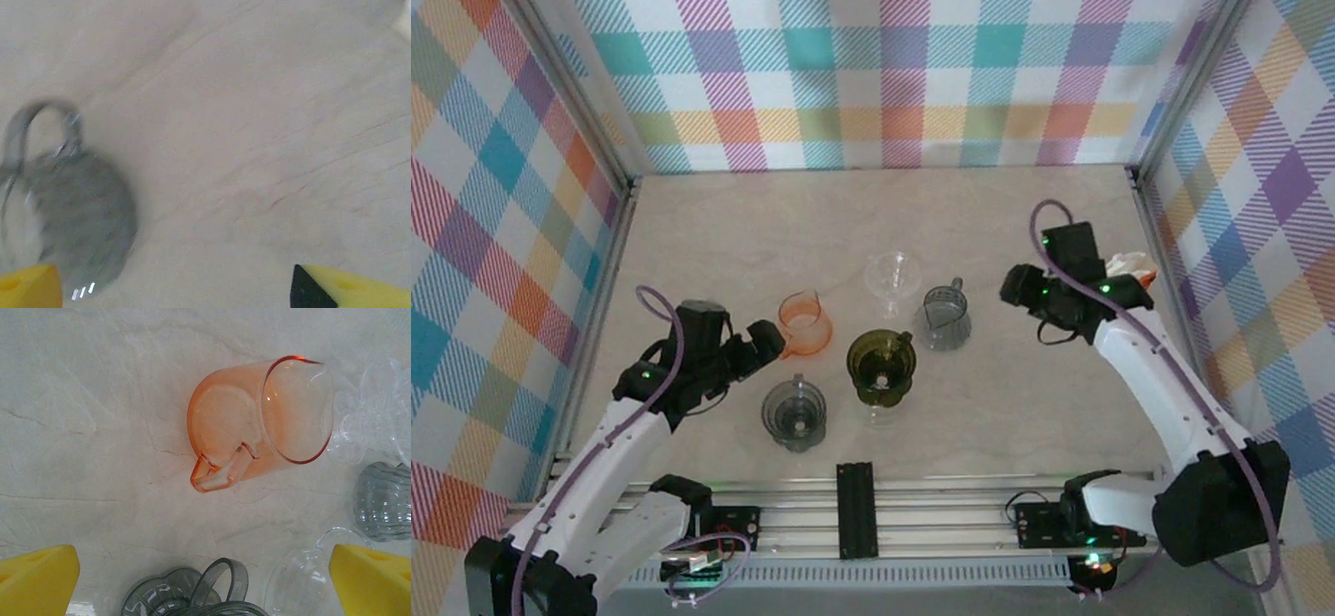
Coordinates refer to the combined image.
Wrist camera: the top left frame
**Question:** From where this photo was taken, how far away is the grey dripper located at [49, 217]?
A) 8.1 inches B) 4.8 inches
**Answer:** A

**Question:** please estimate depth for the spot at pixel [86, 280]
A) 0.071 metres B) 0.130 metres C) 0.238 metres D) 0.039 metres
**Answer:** C

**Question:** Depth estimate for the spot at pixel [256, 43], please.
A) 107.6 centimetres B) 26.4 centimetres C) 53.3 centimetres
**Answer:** B

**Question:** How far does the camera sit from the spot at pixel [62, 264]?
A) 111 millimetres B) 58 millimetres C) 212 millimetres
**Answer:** C

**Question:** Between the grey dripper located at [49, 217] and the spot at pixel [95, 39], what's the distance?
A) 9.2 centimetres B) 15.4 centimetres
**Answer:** B

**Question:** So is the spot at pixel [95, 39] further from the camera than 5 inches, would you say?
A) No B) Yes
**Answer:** B

